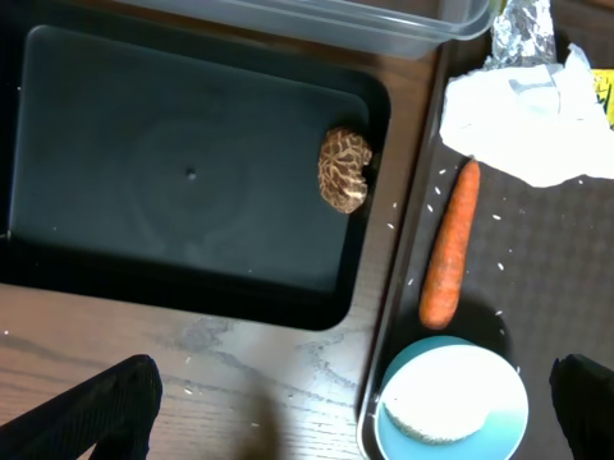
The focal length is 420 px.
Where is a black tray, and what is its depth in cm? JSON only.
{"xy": [23, 243], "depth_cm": 30.9}
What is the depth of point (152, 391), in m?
0.093
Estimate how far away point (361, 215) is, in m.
0.319
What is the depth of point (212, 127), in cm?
31.0
